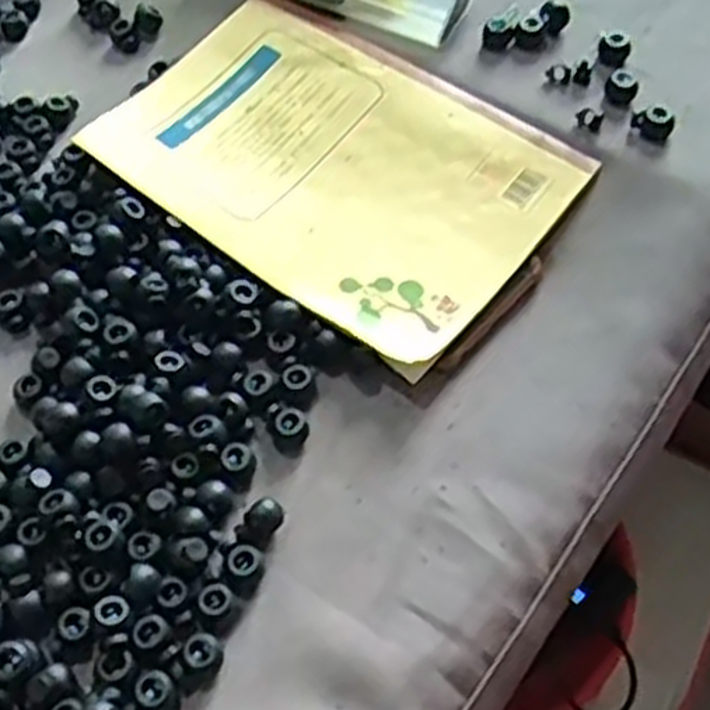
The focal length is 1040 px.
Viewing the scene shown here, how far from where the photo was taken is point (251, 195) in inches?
18.84

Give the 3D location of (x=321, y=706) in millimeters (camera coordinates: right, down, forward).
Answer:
(-12, 123, 372)

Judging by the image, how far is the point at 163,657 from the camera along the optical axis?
0.369m

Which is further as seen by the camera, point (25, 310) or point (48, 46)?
point (48, 46)

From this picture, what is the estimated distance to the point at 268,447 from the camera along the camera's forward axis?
42.2 cm

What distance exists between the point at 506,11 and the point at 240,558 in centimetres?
30.4

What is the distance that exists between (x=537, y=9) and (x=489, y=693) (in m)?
0.331

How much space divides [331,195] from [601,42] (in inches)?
6.39

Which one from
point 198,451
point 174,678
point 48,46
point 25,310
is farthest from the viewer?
point 48,46

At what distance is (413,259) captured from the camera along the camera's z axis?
0.459 m

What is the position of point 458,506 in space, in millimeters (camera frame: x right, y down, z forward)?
(40, 59, 411)

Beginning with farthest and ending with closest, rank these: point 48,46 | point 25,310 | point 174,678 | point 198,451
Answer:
1. point 48,46
2. point 25,310
3. point 198,451
4. point 174,678

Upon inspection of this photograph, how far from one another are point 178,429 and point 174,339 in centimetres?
4.6

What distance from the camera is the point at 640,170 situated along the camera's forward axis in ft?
1.580

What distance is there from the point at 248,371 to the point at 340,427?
46mm

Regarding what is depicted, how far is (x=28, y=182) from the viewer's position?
49.6cm

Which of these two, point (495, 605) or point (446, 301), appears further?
point (446, 301)

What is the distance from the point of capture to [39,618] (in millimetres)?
376

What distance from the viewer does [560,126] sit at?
1.623 feet

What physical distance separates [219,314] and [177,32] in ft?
0.641

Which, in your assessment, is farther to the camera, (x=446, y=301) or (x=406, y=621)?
(x=446, y=301)

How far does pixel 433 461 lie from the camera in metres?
0.422

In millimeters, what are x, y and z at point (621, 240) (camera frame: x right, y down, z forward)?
(119, -52, 469)
